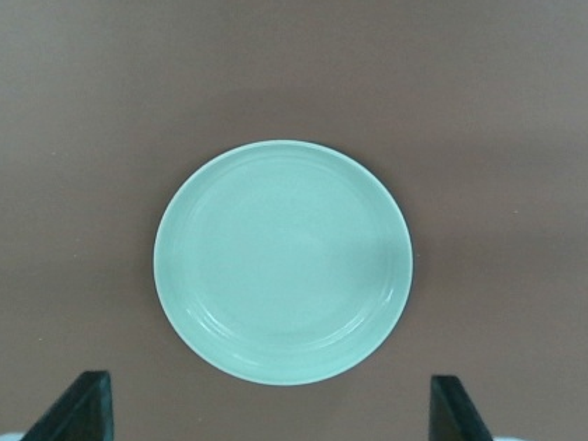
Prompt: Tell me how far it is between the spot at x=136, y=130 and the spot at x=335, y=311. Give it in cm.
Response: 21.5

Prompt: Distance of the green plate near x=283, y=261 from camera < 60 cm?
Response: yes

